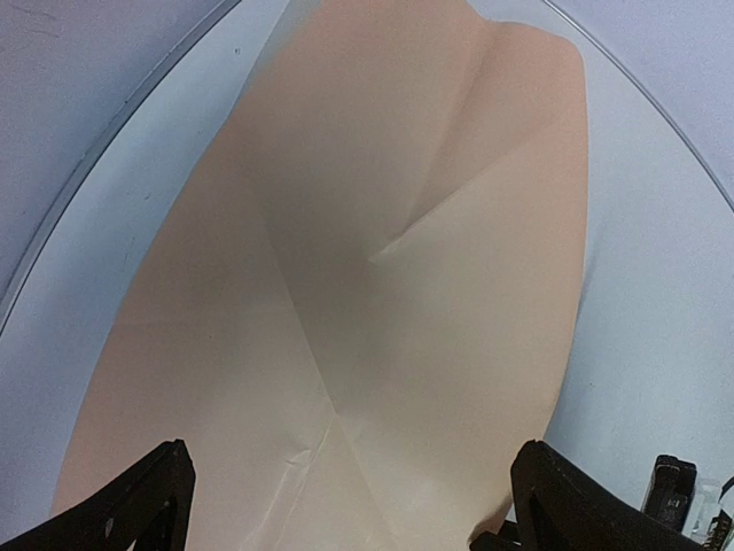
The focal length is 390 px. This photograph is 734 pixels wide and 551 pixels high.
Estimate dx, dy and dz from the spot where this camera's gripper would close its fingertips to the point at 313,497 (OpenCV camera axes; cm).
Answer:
(-2.7, 9.1, 12.0)

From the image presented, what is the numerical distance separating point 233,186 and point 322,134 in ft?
0.222

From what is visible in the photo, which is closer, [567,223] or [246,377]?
[246,377]

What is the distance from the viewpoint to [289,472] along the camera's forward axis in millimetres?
213

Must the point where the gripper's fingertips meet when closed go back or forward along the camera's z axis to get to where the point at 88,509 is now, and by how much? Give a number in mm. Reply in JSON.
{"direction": "back", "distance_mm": 39}

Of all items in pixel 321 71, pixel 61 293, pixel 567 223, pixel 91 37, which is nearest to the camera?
pixel 91 37

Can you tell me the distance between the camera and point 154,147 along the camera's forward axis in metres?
0.221

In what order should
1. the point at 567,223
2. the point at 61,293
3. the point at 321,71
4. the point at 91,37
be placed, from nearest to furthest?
the point at 91,37, the point at 61,293, the point at 321,71, the point at 567,223

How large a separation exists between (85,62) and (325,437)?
26.8 cm

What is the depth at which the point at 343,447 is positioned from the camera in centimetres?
22.3

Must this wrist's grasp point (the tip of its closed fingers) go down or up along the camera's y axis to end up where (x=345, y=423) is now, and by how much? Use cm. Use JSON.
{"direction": "down", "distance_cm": 4.2}

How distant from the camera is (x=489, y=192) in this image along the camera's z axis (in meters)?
0.270

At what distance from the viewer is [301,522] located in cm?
21.0

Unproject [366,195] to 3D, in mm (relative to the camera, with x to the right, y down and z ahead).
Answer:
(6, -47, 248)

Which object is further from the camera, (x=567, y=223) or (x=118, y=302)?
(x=567, y=223)

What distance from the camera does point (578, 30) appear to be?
34.1cm

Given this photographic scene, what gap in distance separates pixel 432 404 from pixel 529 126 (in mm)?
232

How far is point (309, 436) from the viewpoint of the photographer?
0.719 ft

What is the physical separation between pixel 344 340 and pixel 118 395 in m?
0.144

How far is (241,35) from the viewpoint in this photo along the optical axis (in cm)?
24.4

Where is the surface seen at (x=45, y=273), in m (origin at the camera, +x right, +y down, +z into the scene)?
(-0.199, 0.003, 0.194)

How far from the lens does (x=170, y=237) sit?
0.217 metres

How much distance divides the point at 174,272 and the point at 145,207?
0.152 feet

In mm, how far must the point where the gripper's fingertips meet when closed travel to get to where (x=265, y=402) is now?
137

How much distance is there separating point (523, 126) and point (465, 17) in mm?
116

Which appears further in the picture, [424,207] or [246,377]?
[424,207]

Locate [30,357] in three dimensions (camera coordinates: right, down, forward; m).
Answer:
(-0.209, 0.057, 0.184)
